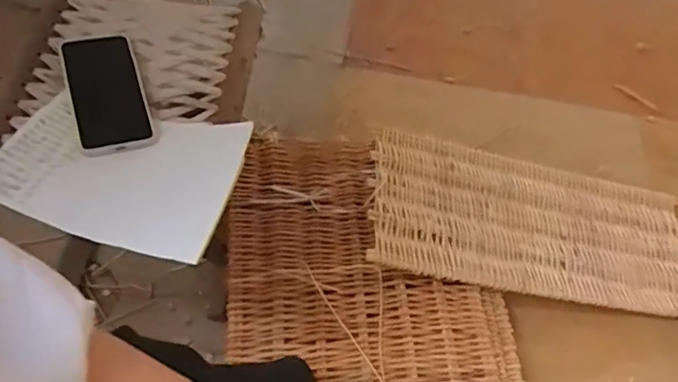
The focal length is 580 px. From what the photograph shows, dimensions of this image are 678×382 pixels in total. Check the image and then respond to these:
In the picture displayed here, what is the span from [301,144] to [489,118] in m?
0.355

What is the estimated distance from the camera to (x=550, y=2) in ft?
3.809

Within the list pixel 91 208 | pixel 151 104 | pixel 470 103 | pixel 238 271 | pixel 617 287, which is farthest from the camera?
pixel 470 103

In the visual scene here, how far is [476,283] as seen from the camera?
0.792 meters

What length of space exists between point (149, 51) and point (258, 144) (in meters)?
0.264

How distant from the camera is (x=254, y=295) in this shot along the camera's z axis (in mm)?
760

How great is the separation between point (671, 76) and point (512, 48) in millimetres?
342

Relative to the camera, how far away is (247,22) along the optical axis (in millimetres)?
727

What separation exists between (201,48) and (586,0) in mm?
883

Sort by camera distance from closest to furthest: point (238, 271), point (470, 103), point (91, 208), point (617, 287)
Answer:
point (91, 208)
point (238, 271)
point (617, 287)
point (470, 103)

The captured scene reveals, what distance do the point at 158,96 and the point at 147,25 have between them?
0.094 meters

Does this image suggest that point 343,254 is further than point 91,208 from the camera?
Yes

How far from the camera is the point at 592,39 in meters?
1.148

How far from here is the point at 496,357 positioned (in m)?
0.753

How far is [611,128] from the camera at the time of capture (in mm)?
1077

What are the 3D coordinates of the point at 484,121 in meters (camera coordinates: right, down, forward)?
(0.260, -0.124, 1.029)

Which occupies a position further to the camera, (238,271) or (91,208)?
(238,271)

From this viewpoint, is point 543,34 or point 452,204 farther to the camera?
point 543,34

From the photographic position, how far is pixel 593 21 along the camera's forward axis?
117.4cm

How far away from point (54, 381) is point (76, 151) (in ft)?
1.318

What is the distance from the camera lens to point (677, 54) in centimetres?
117.4

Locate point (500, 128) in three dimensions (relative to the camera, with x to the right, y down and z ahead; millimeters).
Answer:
(288, -111, 1027)

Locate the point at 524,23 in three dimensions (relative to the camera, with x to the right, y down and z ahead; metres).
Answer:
(0.361, -0.325, 1.118)
